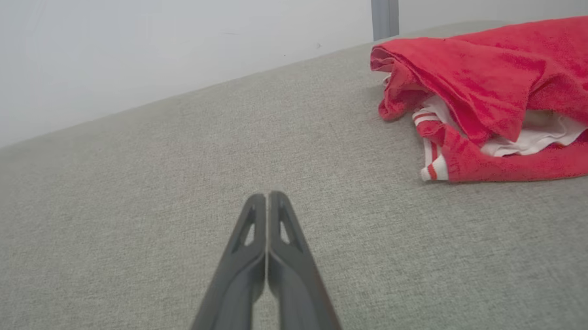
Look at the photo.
<question>I'd like the distance from the camera to point (507, 74).</question>
<answer>roughly 19.4cm</answer>
<question>Does the red shirt near (528, 68) sit beyond the 40cm mark from the camera? Return a boolean.</question>
<answer>false</answer>
<question>Quick one: depth of point (477, 84)?</question>
<answer>roughly 20.5cm</answer>
<question>What's farther from the viewpoint: point (234, 111) or point (4, 325)?</question>
<answer>point (234, 111)</answer>
